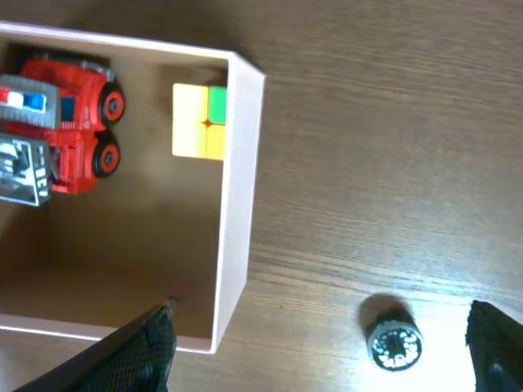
### How far must I translate sideways so my jaws align with the multicoloured puzzle cube near (199, 107)? In cm, please. Answer in JSON. Positive means right.
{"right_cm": -7.9}

### Please estimate how far the multicoloured puzzle cube near (199, 107) lies ahead of the gripper tips along its pointing axis. In cm, please. Answer in JSON.
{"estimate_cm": 17.7}

### For the multicoloured puzzle cube near (199, 107), give the up-or-down offset from the gripper's boresight in the wrist image. In cm, please. Answer in JSON. Positive means down.
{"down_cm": -2.4}

